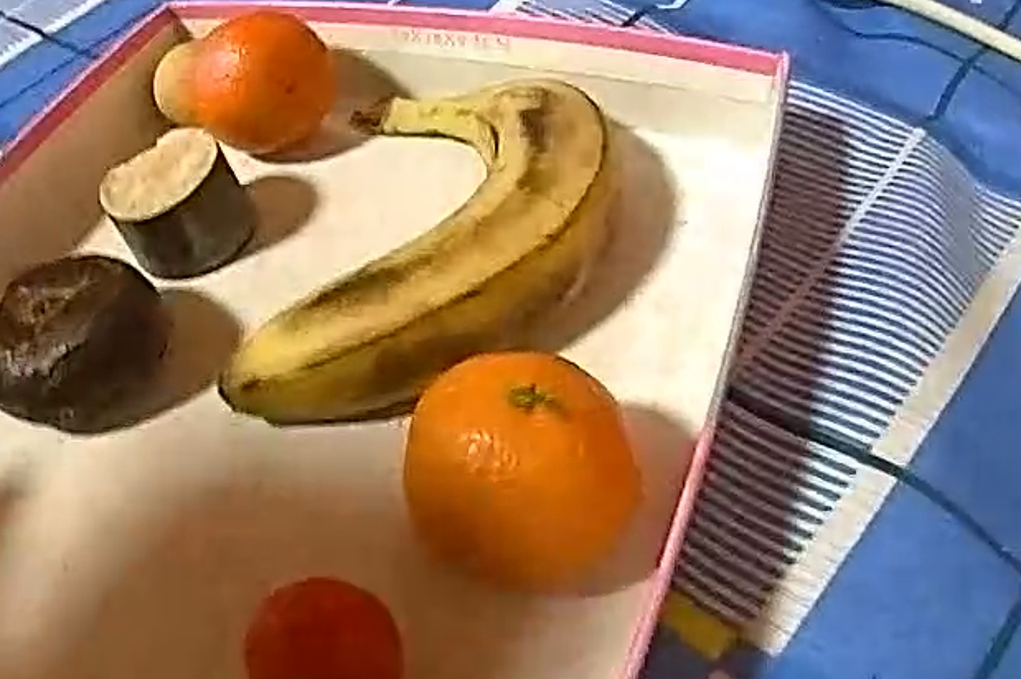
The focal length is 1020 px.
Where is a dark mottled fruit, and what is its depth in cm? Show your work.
Pixel: (70, 348)
Edges: (33, 420), (114, 259)
Size in the image = √((114 - 33)² + (420 - 259)²) = 180 px
Real size ≈ 3.9 cm
Distance = focal length · real size / size in the image = 1020 · 3.9 / 180 = 22.1 cm
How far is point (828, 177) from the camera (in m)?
0.229
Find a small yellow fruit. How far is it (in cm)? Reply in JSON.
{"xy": [170, 88], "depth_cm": 27.2}
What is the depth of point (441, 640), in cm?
17.5
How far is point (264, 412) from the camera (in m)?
0.201
